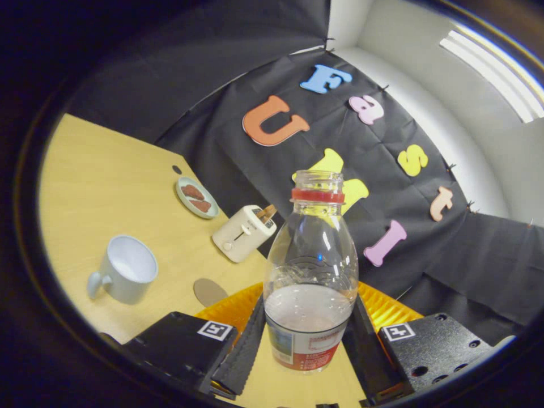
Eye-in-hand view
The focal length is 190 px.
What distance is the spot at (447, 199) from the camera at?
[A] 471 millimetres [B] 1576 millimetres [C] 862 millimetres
[C] 862 millimetres
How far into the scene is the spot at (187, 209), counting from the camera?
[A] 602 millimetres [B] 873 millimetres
[A] 602 millimetres
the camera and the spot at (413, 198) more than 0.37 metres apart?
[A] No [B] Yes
[B] Yes
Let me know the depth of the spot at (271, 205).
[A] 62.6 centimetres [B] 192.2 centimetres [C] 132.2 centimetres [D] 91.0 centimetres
[A] 62.6 centimetres
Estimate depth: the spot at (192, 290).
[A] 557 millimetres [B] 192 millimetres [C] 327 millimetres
[C] 327 millimetres
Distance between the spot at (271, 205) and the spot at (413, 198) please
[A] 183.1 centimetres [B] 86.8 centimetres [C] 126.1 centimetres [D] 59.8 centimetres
[B] 86.8 centimetres
